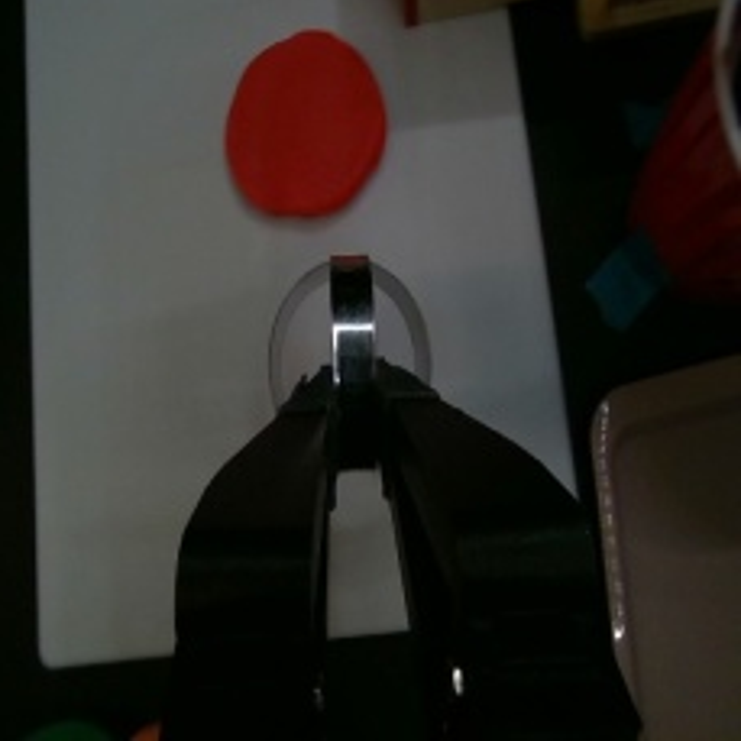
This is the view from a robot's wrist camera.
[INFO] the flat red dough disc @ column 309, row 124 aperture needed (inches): 3.2
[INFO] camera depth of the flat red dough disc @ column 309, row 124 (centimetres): 25.0
